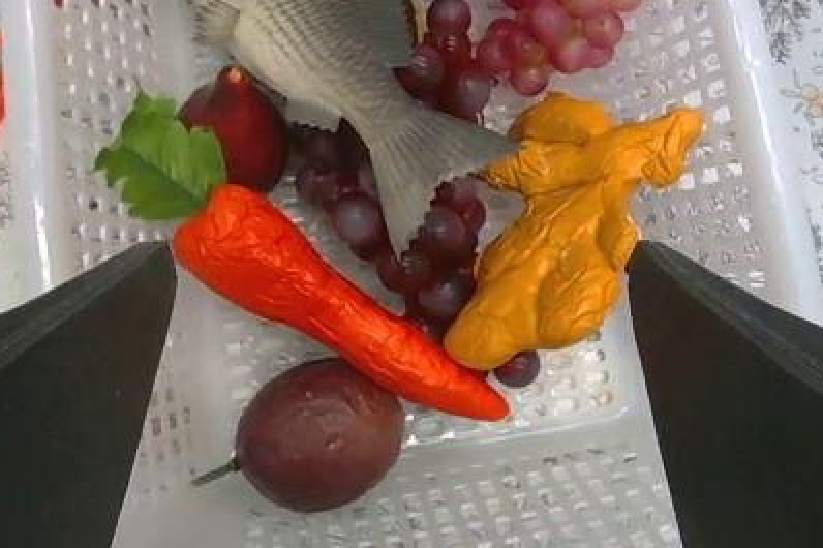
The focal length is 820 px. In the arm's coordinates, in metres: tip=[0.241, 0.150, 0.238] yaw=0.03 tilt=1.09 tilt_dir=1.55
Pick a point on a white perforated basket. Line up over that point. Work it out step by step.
White perforated basket: pixel (522, 532)
Going straight down, the gripper lands at: (365, 301)
Gap right in the picture ≈ 0.060 m
Gap up in the picture ≈ -0.086 m
Picture right, in the arm's axes = (cos(yaw), sin(yaw)) = (cos(0.03), sin(0.03)) = (1.000, 0.030)
Picture up, in the arm's axes = (-sin(yaw), cos(yaw)) = (-0.030, 1.000)
Move = gap right × picture right + gap up × picture up = 0.060 × (1.000, 0.030) + (-0.086) × (-0.030, 1.000) = (0.063, -0.084) m
Goal = tip + move = (0.241, 0.150) + (0.063, -0.084) = (0.304, 0.066) m
Distance to move = √(0.063² + (-0.084)²) = 0.105 m
Lined up before the move (within 0.02 m)? 0.105 ≥ 0.02, so no
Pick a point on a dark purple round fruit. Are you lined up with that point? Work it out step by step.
Dark purple round fruit: pixel (319, 435)
Going straight down, the gripper lands at: (365, 301)
Gap right in the picture ≈ -0.016 m
Gap up in the picture ≈ -0.050 m
Picture right, in the arm's axes = (cos(yaw), sin(yaw)) = (cos(0.03), sin(0.03)) = (1.000, 0.030)
Picture up, in the arm's axes = (-sin(yaw), cos(yaw)) = (-0.030, 1.000)
Move = gap right × picture right + gap up × picture up = -0.016 × (1.000, 0.030) + (-0.050) × (-0.030, 1.000) = (-0.015, -0.050) m
Goal = tip + move = (0.241, 0.150) + (-0.015, -0.050) = (0.226, 0.100) m
Distance to move = √((-0.015)² + (-0.050)²) = 0.052 m
Lined up (within 0.02 m)? 0.052 ≥ 0.02, so no
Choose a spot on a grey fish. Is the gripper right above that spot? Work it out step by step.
Grey fish: pixel (302, 11)
Going straight down, the gripper lands at: (365, 301)
Gap right in the picture ≈ -0.027 m
Gap up in the picture ≈ 0.112 m
Picture right, in the arm's axes = (cos(yaw), sin(yaw)) = (cos(0.03), sin(0.03)) = (1.000, 0.030)
Picture up, in the arm's axes = (-sin(yaw), cos(yaw)) = (-0.030, 1.000)
Move = gap right × picture right + gap up × picture up = -0.027 × (1.000, 0.030) + 0.112 × (-0.030, 1.000) = (-0.030, 0.111) m
Goal = tip + move = (0.241, 0.150) + (-0.030, 0.111) = (0.211, 0.261) m
Distance to move = √((-0.030)² + 0.111²) = 0.115 m
Lined up (within 0.02 m)? 0.115 ≥ 0.02, so no
